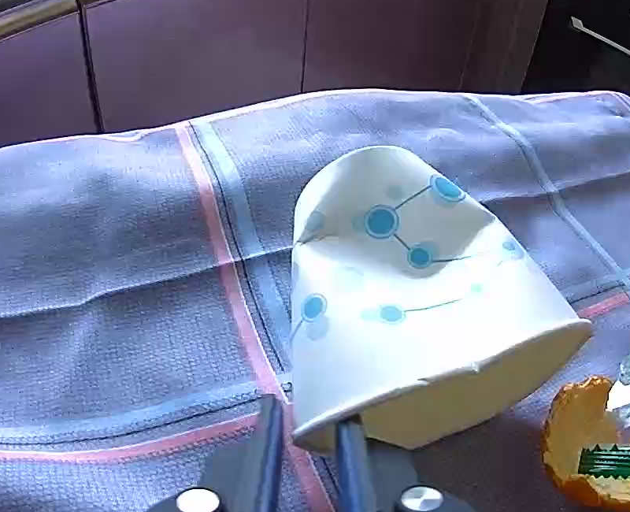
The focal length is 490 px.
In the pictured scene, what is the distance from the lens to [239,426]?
0.439 ft

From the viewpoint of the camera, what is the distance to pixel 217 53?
1.836 feet

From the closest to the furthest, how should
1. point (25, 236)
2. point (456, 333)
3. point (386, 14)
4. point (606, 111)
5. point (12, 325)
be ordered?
point (456, 333) < point (12, 325) < point (25, 236) < point (606, 111) < point (386, 14)

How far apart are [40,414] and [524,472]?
0.494 feet

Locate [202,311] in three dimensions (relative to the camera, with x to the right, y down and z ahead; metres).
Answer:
(-0.038, 0.019, 0.161)

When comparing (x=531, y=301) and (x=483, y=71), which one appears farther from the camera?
(x=483, y=71)

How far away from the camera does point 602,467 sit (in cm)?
11.2

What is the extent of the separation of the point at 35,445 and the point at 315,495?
0.082 metres

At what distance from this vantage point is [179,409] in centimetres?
13.5

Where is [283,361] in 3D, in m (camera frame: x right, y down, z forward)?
(-0.010, 0.034, 0.152)

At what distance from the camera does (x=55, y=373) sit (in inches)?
5.34

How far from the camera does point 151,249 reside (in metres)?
0.171

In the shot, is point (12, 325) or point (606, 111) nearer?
point (12, 325)

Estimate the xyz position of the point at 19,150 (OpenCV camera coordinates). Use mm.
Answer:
(-139, -52, 195)

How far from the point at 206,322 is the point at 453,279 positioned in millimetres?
82

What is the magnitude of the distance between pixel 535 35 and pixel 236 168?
148.7 centimetres

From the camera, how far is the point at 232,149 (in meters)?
0.209

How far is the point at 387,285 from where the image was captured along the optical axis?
12.7cm

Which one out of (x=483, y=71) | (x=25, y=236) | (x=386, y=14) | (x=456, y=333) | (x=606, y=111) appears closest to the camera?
(x=456, y=333)

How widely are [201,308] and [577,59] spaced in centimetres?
152.2

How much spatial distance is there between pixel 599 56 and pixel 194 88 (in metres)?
1.266

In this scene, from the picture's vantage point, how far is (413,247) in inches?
5.23

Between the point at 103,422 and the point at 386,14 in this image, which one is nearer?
the point at 103,422
